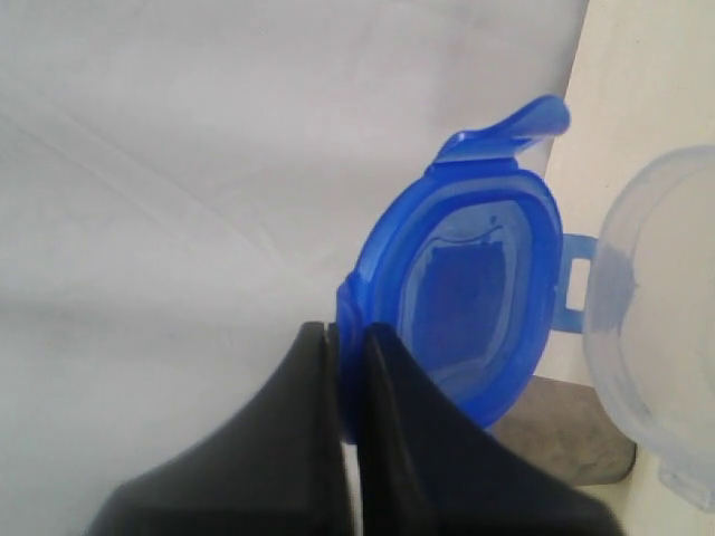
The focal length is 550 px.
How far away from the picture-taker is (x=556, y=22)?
48.5cm

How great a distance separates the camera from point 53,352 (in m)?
0.467

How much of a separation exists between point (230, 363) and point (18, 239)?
0.200 meters

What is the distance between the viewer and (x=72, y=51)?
1.386 feet

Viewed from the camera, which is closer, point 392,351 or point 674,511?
point 392,351

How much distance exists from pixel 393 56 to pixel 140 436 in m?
0.401

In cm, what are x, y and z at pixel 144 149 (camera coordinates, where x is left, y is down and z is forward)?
(17.1, -7.6, 44.8)

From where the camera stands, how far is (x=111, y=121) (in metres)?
0.438

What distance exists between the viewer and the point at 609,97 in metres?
0.434

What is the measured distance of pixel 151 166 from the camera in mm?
452

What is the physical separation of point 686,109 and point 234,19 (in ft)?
1.088

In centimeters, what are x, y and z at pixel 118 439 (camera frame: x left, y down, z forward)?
(21.0, 17.4, 49.3)

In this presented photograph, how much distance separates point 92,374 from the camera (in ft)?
1.568

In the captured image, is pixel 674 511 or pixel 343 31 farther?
pixel 343 31

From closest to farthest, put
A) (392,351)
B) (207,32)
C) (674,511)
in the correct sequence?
(392,351), (674,511), (207,32)

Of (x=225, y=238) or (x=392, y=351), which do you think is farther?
(x=225, y=238)

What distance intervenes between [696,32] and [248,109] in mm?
324

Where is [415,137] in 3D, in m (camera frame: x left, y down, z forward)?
(-0.053, -0.093, 0.486)

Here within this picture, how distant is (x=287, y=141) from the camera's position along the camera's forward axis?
0.467 meters

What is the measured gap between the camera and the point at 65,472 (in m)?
0.488

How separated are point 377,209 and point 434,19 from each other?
0.548 feet

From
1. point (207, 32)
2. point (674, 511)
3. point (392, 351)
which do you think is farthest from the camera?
point (207, 32)

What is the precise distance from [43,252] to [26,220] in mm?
28
